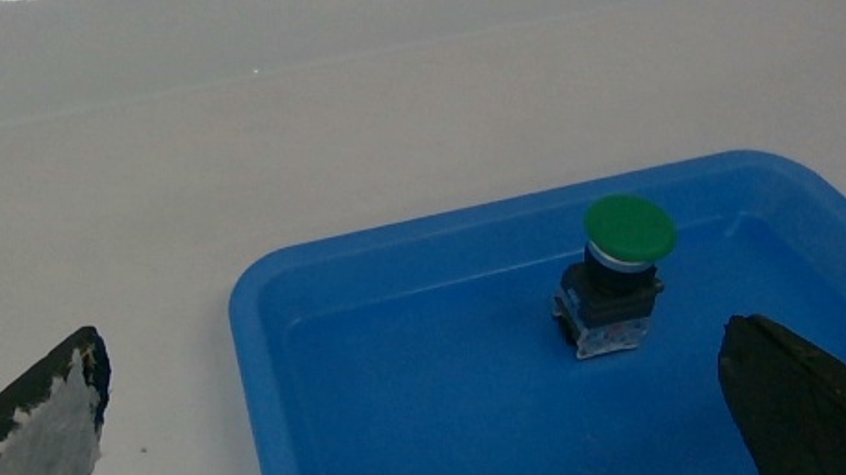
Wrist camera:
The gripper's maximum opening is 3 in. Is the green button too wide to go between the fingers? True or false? false
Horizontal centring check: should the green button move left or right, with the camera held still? left
